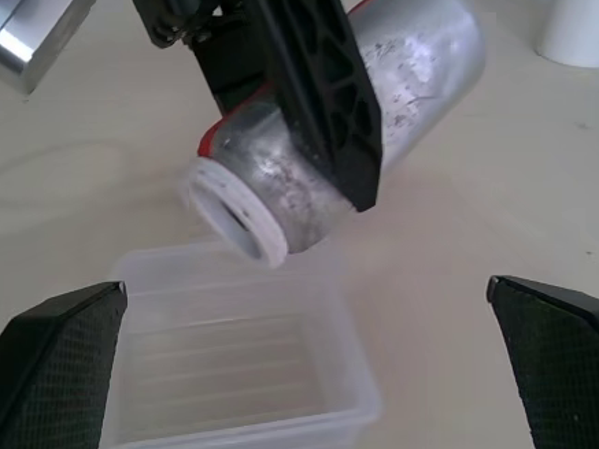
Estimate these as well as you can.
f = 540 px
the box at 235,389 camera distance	226 millimetres
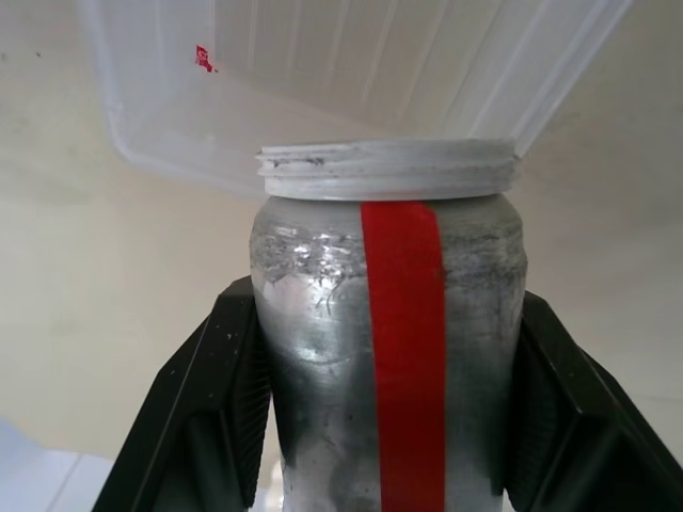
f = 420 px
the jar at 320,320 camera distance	62 millimetres
